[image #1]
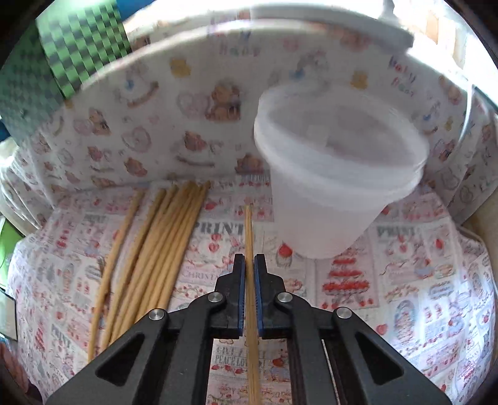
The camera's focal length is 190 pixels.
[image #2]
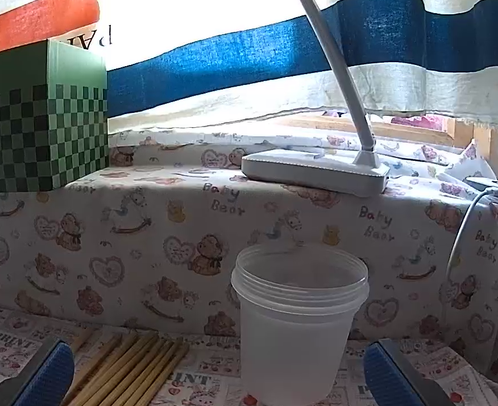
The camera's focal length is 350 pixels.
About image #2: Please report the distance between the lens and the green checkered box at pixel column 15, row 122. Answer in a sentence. The green checkered box at pixel column 15, row 122 sits 0.249m from the camera.
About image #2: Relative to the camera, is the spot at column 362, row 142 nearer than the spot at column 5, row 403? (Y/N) N
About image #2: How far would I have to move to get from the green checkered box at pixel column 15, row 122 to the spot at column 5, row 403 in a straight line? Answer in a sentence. A straight line from the green checkered box at pixel column 15, row 122 to the spot at column 5, row 403 would be 0.268m long.
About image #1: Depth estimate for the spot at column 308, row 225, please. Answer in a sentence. The spot at column 308, row 225 has a depth from the camera of 0.109m.
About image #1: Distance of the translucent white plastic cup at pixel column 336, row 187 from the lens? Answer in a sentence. Along the camera's viewing axis, the translucent white plastic cup at pixel column 336, row 187 is 0.067m out.
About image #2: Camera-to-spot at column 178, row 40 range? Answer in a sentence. The range from the camera to the spot at column 178, row 40 is 0.372m.
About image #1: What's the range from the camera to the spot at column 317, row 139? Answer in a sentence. The camera sees the spot at column 317, row 139 at a depth of 0.146m.
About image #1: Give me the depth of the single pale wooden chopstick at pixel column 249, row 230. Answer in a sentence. The distance from the camera to the single pale wooden chopstick at pixel column 249, row 230 is 0.145m.
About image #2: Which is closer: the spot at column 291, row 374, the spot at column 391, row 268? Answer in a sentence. Weighing the spot at column 291, row 374 against the spot at column 391, row 268 for camera distance, the nearer is the spot at column 291, row 374.
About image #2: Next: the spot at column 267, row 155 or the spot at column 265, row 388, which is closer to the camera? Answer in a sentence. Between the spot at column 267, row 155 and the spot at column 265, row 388, the lens is nearest to the spot at column 265, row 388.
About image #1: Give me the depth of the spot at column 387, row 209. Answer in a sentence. Seen from the camera, the spot at column 387, row 209 lies at a depth of 0.159m.
